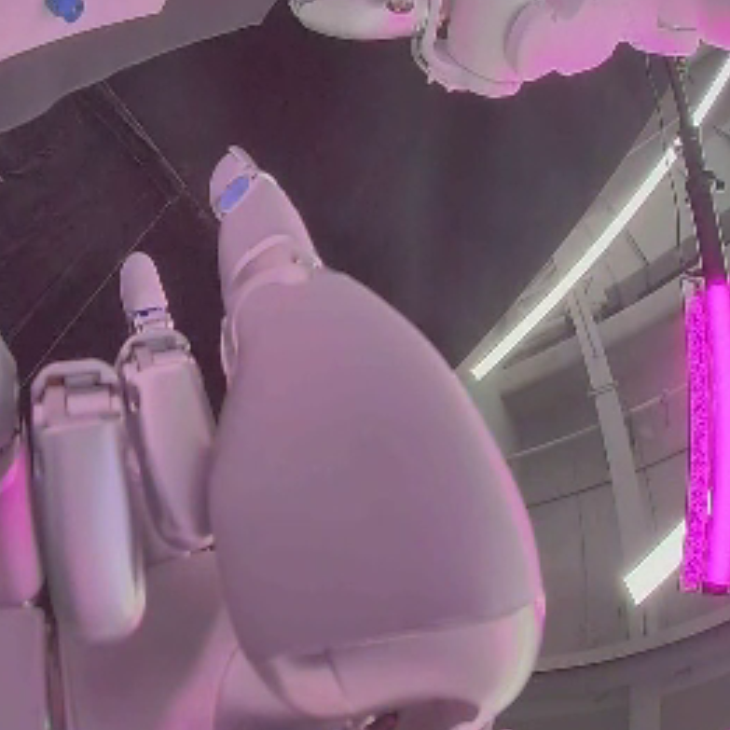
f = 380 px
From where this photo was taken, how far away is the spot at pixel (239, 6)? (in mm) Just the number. 440
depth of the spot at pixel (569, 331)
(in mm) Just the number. 2644
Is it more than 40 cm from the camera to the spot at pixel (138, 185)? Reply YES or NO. YES
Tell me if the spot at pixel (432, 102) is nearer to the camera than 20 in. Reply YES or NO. NO
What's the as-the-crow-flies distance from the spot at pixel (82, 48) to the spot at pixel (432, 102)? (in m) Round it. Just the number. 0.89
